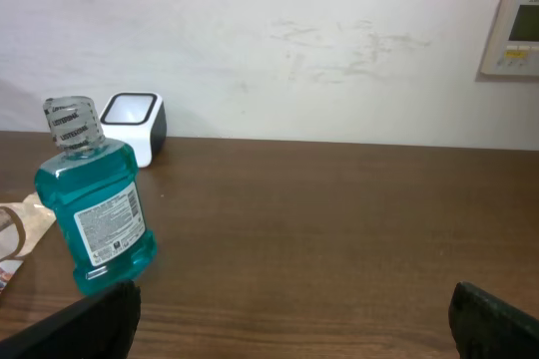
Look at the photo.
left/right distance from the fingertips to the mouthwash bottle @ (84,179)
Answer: 16.1 cm to the left.
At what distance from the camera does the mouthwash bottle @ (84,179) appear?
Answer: 24.6 cm.
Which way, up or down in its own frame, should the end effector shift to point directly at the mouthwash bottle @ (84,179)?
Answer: Down.
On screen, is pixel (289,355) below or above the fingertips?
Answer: Below.
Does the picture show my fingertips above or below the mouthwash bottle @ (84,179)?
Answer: Below.
